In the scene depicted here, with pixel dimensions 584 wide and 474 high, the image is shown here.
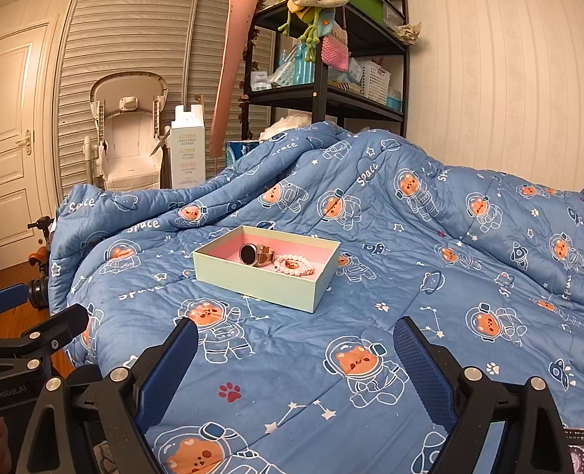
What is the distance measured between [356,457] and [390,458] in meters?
0.029

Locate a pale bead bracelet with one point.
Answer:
(295, 264)

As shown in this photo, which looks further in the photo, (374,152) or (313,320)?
(374,152)

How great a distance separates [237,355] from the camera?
25.7 cm

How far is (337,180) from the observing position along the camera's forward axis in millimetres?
597

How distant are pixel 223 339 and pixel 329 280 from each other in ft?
0.623

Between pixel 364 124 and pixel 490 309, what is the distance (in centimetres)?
148.8

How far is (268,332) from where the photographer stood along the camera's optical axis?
11.76 inches

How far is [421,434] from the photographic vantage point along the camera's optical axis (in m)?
0.165

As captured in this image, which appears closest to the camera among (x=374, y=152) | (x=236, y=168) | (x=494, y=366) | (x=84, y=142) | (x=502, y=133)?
(x=494, y=366)

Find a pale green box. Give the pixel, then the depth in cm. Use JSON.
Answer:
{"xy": [264, 284], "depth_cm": 35.1}

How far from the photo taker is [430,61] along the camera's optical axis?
1.107m

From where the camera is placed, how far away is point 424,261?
492 mm

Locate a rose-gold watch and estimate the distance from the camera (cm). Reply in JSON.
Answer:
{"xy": [254, 254], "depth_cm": 44.3}

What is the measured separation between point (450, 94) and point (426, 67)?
22.1 cm

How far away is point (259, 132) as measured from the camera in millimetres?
2001

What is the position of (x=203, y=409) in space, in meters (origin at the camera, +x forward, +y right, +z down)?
(0.186, -0.078, 0.150)

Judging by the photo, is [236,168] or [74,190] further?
[236,168]

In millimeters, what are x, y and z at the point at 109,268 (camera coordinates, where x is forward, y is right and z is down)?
(374, -314, 52)

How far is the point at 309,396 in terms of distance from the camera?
0.216 metres
